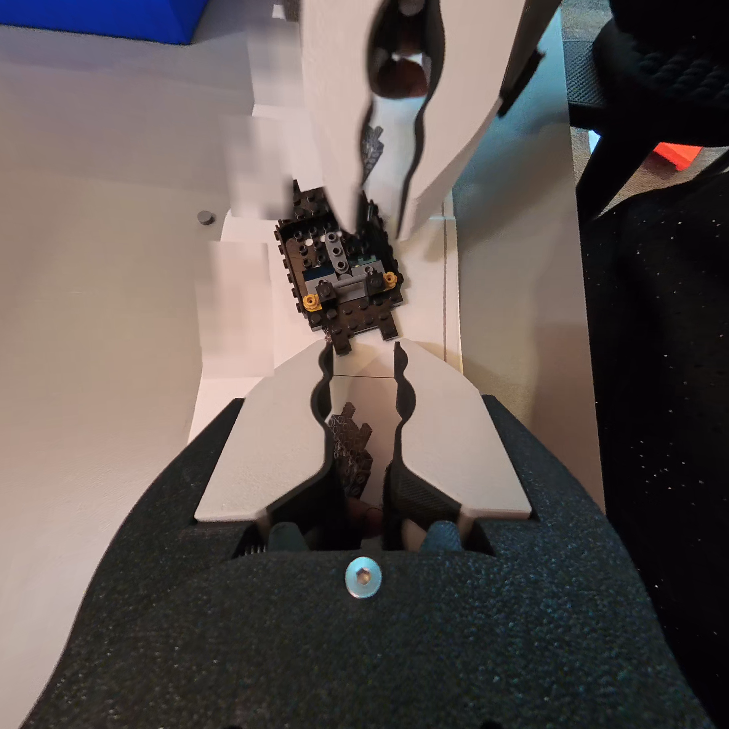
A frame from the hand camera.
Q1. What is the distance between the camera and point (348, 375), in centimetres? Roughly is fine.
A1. about 15 cm

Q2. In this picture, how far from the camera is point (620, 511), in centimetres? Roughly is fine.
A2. about 14 cm

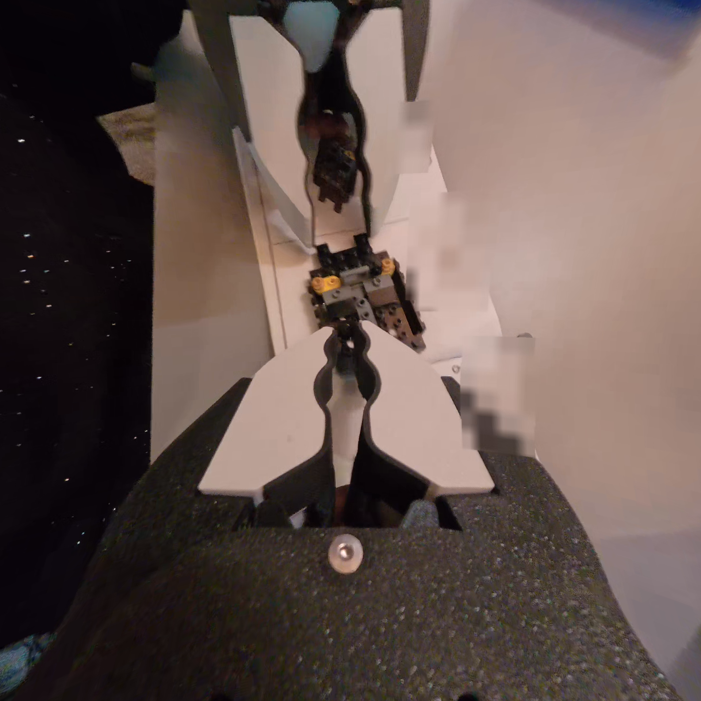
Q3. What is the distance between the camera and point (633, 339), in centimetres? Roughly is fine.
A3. about 17 cm

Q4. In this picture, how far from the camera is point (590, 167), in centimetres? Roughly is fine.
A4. about 20 cm

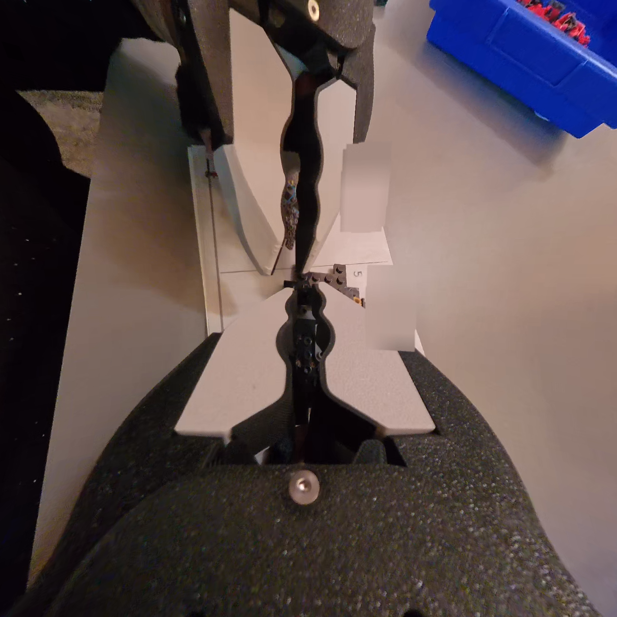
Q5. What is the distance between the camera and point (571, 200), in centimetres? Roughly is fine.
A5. about 25 cm

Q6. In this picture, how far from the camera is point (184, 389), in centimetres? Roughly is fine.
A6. about 7 cm

